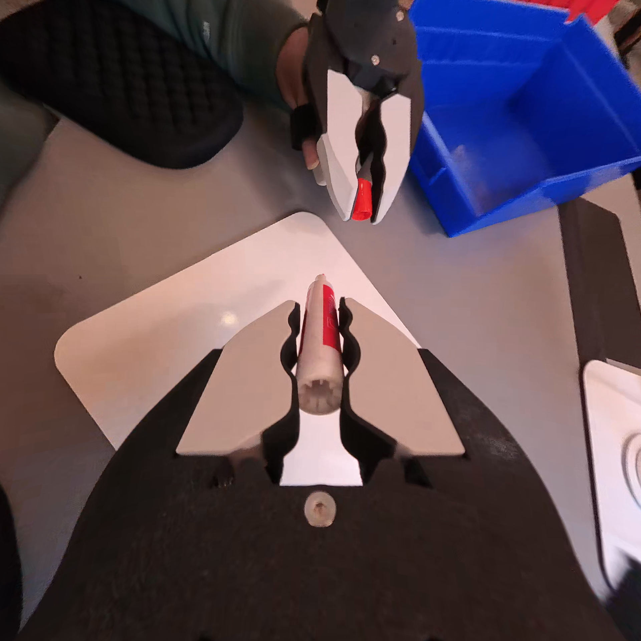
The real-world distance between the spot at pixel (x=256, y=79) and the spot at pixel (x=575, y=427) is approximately 473 millimetres.
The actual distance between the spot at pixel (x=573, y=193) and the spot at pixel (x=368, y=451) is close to 447 millimetres.
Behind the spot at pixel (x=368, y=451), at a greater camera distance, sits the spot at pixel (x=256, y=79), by 181 millimetres.
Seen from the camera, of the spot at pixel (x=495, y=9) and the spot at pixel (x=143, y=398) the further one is the spot at pixel (x=495, y=9).
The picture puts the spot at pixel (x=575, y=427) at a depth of 284 millimetres.
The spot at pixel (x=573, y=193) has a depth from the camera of 336 millimetres.
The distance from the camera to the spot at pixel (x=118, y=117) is 214 millimetres.
